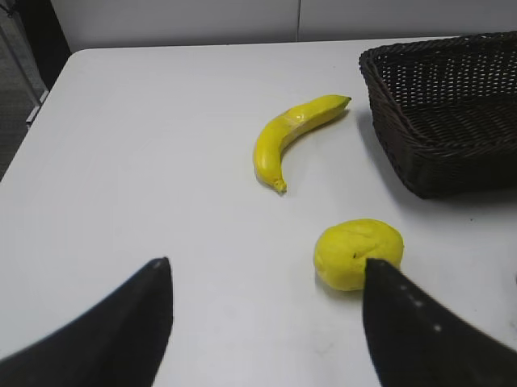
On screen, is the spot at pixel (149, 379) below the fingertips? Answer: yes
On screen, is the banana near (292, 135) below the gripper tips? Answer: no
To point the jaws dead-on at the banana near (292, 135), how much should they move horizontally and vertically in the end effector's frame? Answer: 0.037 metres to the right; 0.049 metres down
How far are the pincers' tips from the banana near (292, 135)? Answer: about 0.401 metres
